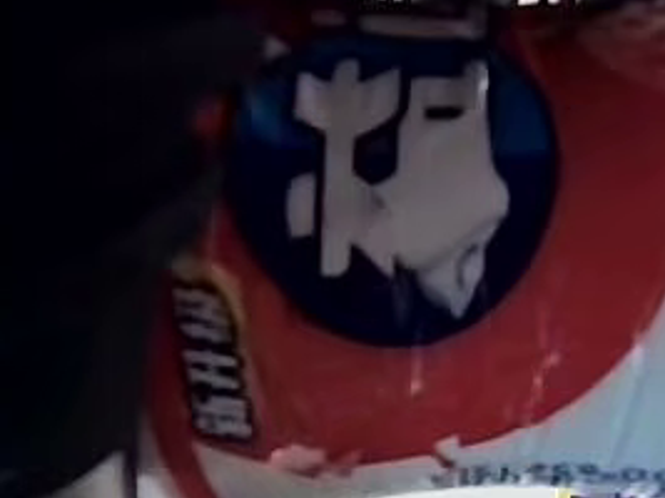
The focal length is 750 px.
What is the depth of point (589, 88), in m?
0.071
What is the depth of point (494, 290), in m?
0.074
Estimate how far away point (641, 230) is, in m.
0.072
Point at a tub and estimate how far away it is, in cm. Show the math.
Location: (656, 262)
Endpoints: (591, 496), (597, 18)
Span in pixels = √((597 − 591)² + (496 − 18)²) = 478 px
Real span ≈ 4.9 cm
Distance from the camera = focal length × real span ÷ span in pixels = 750 × 4.9 ÷ 478 = 7.7 cm
